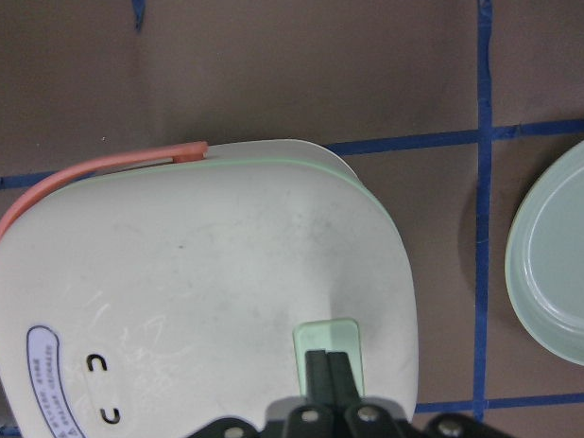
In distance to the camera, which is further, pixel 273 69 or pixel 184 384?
pixel 273 69

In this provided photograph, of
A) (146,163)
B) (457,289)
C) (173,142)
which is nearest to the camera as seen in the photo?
(146,163)

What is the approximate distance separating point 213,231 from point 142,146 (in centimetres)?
20.4

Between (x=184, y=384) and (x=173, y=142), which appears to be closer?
(x=184, y=384)

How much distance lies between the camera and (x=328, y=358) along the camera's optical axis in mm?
152

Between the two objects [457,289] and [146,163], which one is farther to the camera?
[457,289]

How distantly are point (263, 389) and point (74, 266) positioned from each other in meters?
0.089

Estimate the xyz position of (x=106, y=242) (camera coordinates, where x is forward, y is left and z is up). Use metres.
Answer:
(0.167, 0.071, -0.009)

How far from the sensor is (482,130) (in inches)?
12.75

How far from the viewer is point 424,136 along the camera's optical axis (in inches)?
12.89

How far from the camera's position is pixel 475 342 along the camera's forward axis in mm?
373

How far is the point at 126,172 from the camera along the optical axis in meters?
0.184

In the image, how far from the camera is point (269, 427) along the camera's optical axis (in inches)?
4.65

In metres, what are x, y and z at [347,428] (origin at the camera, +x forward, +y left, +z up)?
(0.111, -0.014, -0.053)

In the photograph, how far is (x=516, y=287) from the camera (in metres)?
0.337

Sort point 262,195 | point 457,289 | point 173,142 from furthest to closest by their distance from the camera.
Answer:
point 457,289
point 173,142
point 262,195

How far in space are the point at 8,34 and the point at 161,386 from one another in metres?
0.292

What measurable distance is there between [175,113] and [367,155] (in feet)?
0.489

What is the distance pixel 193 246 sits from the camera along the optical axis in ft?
0.542

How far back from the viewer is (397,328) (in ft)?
0.572

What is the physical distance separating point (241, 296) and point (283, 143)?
0.159m

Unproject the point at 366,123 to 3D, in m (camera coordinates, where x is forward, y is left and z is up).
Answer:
(0.327, -0.056, 0.072)

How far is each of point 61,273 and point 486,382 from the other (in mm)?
358
